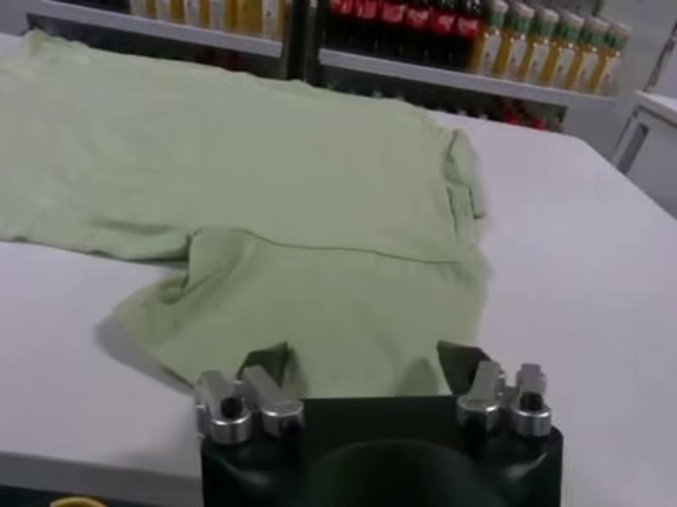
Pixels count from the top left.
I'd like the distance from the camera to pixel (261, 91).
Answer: 23.1 inches
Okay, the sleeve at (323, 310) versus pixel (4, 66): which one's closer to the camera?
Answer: the sleeve at (323, 310)
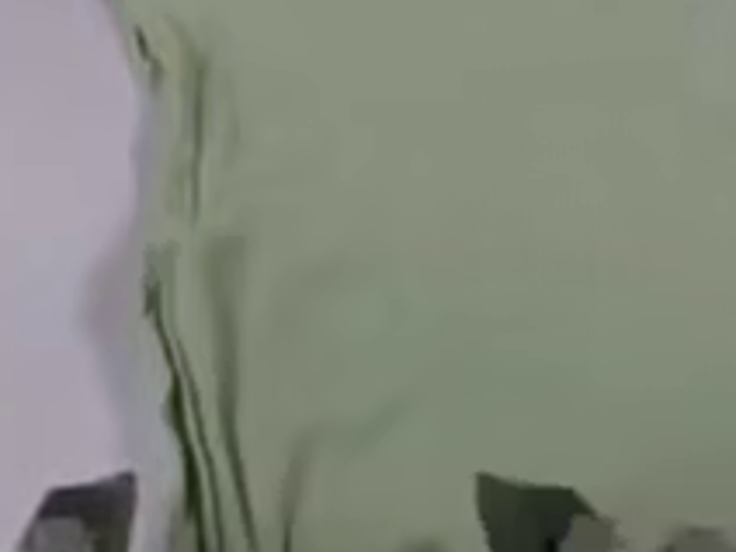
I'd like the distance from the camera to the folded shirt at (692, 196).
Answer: 15.3 inches
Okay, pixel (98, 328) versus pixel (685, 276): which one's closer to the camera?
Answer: pixel (98, 328)
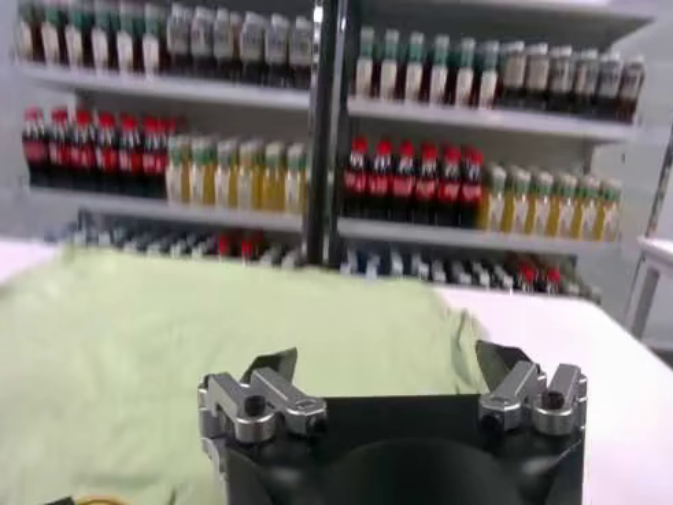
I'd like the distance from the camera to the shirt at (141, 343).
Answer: 13.5 inches
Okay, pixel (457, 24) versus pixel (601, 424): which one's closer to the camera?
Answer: pixel (601, 424)
